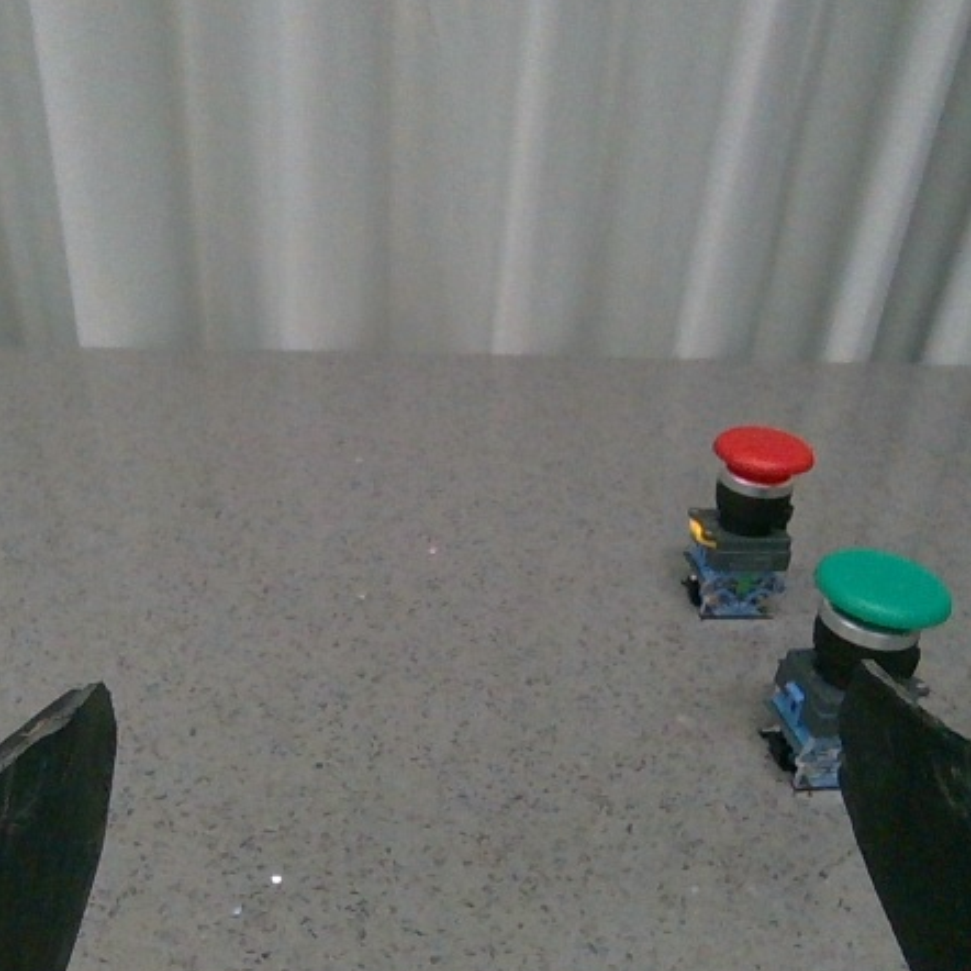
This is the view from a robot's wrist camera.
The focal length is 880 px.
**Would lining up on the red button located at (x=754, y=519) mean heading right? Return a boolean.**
true

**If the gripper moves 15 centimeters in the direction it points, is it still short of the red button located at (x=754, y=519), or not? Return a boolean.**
true

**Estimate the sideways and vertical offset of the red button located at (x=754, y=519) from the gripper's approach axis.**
right by 14.2 centimeters, down by 10.6 centimeters

